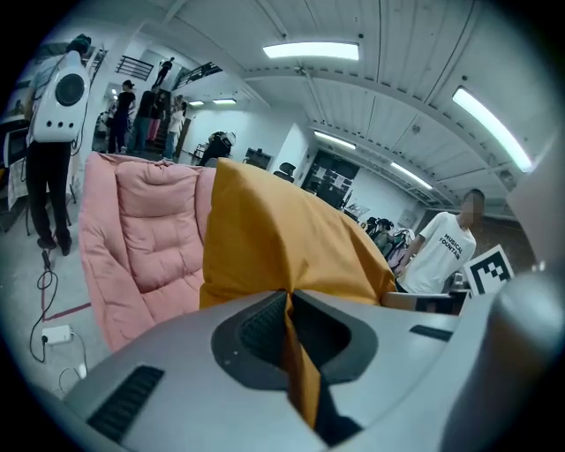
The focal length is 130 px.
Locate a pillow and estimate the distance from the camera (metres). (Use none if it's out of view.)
(274, 243), 0.11 metres
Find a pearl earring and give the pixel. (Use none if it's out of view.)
none
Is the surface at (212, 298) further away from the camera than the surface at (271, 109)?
nope
